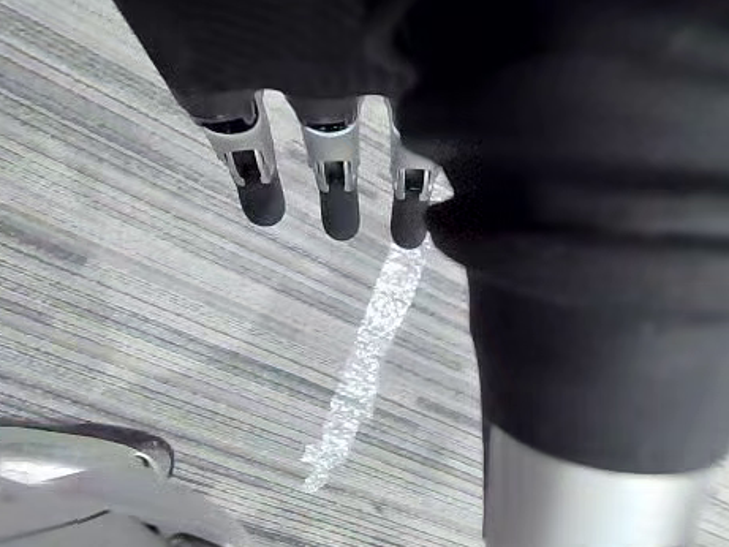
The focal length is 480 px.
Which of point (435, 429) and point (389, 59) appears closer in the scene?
point (389, 59)

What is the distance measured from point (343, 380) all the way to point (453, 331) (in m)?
0.153

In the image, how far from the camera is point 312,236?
57.0cm

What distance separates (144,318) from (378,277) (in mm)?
261

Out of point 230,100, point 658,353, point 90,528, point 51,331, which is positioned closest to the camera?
point 658,353

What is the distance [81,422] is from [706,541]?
0.851m

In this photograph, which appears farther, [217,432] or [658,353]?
[217,432]

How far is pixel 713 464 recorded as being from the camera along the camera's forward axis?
6.2cm

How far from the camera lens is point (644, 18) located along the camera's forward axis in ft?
0.164

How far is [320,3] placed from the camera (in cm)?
7.2

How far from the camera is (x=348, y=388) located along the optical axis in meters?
0.549

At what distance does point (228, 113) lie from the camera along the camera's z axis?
109 mm

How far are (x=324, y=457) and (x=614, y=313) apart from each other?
51.8cm

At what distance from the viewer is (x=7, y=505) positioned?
0.701ft

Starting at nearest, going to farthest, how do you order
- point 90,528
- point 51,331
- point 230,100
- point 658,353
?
1. point 658,353
2. point 230,100
3. point 90,528
4. point 51,331

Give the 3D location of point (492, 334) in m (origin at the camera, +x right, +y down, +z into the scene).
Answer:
(0.020, 0.010, 0.074)

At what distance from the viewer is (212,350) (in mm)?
522

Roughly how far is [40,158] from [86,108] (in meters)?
0.071

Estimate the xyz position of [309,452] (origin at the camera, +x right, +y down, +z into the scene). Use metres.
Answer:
(-0.060, 0.200, 0.527)

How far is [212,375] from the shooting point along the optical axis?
0.516m

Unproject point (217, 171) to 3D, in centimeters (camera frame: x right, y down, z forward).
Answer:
(-16.6, -11.5, 55.5)
